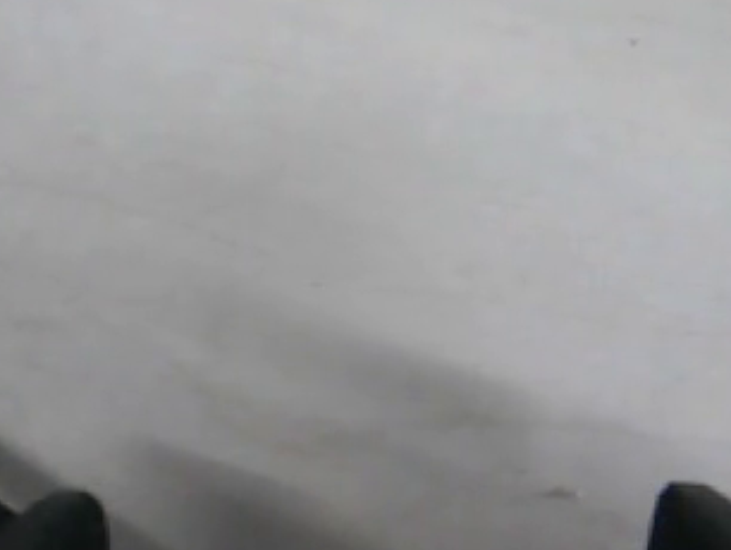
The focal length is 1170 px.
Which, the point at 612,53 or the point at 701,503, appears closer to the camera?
the point at 701,503

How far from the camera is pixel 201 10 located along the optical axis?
0.153 metres

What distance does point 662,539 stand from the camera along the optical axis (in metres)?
0.114

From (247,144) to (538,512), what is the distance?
6.3cm

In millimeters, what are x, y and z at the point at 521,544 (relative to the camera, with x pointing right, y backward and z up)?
(21, -160, -37)

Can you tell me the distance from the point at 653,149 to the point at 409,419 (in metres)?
0.049

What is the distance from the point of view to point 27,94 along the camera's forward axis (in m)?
0.152

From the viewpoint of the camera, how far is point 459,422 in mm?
159

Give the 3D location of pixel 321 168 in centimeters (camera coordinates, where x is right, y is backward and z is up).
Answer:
(-0.6, -15.6, 1.4)

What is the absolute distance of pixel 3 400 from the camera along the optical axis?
15.4 cm

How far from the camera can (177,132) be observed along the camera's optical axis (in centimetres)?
15.4

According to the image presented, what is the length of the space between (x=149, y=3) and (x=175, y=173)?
0.072 ft

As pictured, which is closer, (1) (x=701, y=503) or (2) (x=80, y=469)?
(1) (x=701, y=503)

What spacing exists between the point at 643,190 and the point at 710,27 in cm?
2.3

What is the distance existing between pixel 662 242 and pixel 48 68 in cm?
8.4

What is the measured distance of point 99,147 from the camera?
0.503 feet

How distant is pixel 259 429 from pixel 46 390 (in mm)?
28

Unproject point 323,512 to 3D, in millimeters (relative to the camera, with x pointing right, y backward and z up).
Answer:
(-6, -158, -32)

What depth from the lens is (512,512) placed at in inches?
6.30

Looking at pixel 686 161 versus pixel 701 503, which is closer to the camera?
pixel 701 503

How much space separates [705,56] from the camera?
0.521 ft
